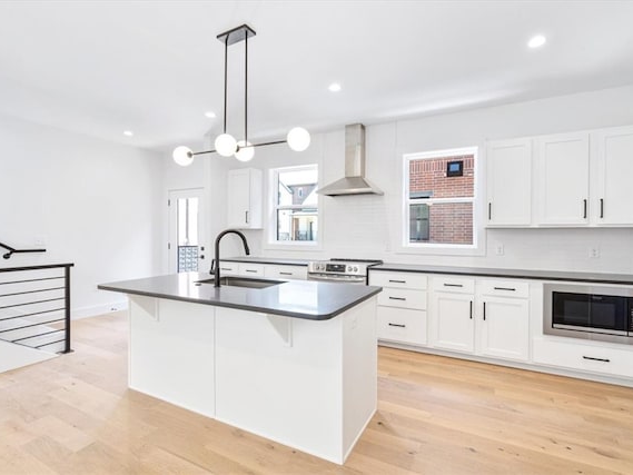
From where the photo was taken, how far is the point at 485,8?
2.13 metres

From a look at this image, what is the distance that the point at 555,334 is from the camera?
2.97 meters

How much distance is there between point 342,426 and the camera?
1867mm

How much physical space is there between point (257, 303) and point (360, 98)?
8.83 ft

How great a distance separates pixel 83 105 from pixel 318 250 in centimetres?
339

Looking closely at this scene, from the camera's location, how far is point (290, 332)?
203 centimetres

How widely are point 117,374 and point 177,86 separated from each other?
2.85 metres

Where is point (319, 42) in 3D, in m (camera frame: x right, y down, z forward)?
(0.03, -1.53, 2.58)

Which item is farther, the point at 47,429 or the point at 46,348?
the point at 46,348

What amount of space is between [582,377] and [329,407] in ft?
8.46

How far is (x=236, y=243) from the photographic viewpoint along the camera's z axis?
5689 millimetres

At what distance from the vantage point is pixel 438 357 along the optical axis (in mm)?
3472

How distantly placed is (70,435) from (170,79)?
3023 millimetres

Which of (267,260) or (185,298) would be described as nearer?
(185,298)

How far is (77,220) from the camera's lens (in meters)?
5.11

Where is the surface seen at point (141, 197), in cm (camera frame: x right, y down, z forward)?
(-312, -72, 601)

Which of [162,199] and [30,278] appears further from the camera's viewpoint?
[162,199]

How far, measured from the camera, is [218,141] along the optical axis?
7.94 ft

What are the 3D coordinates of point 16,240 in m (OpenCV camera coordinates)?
(-3.93, 0.04, 4.45)

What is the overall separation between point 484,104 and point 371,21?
2.05 m

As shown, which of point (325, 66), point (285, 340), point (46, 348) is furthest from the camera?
point (46, 348)

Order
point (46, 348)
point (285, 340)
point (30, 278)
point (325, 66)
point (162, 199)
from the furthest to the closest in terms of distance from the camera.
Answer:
point (162, 199), point (30, 278), point (46, 348), point (325, 66), point (285, 340)

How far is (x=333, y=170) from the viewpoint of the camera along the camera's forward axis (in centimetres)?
480
